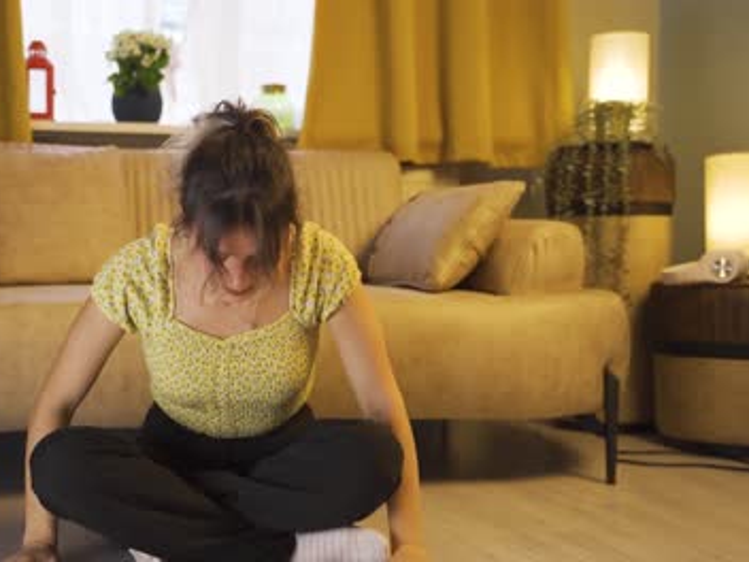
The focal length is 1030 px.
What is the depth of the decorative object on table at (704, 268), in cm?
266.6
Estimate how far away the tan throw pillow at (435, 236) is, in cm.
250.2
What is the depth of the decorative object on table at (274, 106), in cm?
316.4
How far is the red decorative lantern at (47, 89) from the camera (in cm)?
300.4
